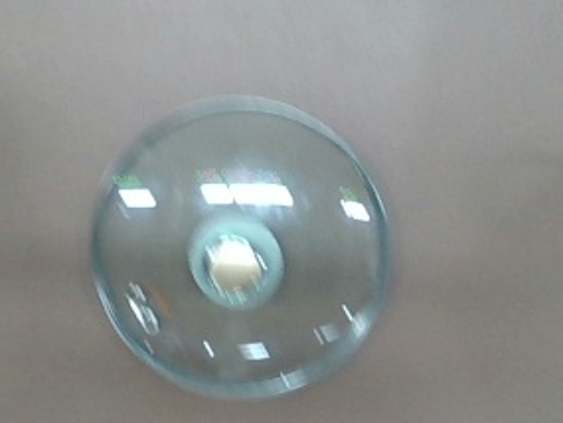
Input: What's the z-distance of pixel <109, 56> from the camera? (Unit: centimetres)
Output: 59.5
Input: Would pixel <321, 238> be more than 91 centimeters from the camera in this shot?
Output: No.
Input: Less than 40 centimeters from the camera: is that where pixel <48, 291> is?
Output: No.
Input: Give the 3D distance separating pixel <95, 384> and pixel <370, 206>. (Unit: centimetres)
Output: 27.1
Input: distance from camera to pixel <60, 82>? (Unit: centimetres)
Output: 59.7
